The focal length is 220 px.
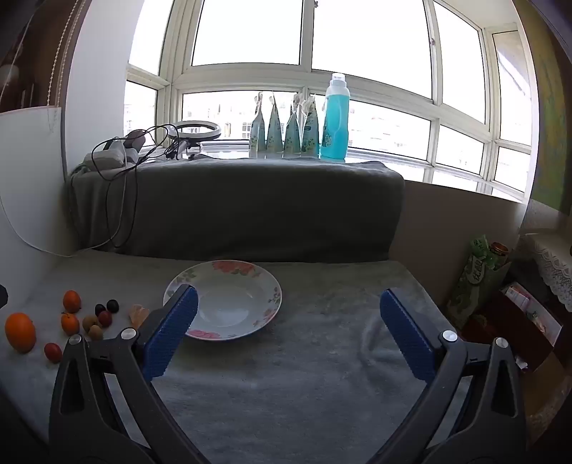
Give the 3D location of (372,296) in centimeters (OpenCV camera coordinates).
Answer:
(15.0, 12.5, 35.3)

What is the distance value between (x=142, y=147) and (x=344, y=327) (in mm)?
612

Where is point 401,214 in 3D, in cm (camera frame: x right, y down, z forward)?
(26.6, -2.6, 46.6)

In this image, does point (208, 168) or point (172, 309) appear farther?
point (208, 168)

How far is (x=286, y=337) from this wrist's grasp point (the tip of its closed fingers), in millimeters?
185

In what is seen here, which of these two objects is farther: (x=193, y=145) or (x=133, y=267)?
(x=193, y=145)

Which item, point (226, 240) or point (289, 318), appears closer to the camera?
point (289, 318)

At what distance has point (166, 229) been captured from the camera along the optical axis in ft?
1.371

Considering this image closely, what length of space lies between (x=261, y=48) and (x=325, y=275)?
1155 millimetres

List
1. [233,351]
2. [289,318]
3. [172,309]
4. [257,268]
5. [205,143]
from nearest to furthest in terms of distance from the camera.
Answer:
1. [172,309]
2. [233,351]
3. [289,318]
4. [257,268]
5. [205,143]

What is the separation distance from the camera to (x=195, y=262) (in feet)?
1.379

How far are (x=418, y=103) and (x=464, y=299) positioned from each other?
3.758 ft

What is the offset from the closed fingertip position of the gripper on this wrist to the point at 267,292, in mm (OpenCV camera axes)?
(-31, 67, 202)

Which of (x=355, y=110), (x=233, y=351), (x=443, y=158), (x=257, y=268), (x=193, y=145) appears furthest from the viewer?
(x=443, y=158)

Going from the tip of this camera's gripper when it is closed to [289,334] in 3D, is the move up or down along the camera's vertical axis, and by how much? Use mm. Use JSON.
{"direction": "down", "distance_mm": 114}

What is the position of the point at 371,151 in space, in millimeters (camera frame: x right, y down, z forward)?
(475, -414, 1130)

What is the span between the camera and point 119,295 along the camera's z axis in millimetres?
296

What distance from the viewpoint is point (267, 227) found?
0.438 meters

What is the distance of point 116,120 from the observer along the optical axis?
51.5 cm

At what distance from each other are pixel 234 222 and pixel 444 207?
0.516 metres

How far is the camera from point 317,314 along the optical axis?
1.034ft

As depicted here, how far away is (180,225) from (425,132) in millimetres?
1478

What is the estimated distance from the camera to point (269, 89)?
99.0 centimetres

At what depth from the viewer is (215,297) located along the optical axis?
0.331m

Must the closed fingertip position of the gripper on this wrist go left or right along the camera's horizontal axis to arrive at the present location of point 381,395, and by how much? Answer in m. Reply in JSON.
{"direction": "right", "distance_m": 0.107}

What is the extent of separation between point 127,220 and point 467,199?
868mm

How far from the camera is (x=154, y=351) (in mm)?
61
